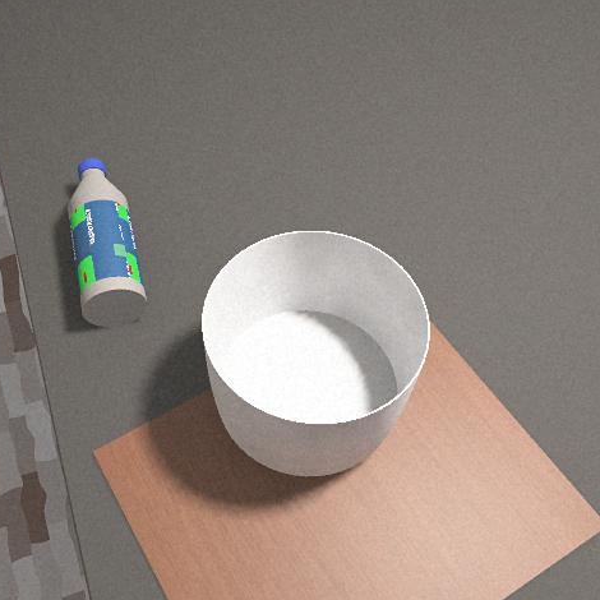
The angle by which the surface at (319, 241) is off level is 90°.
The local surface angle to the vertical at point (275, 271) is 1°.
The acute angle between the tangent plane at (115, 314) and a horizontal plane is 90°.
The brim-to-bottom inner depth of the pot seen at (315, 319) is 120 mm.
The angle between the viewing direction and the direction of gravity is 34°.
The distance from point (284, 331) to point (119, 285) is 167 mm.
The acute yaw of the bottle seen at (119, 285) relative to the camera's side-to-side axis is 74°.
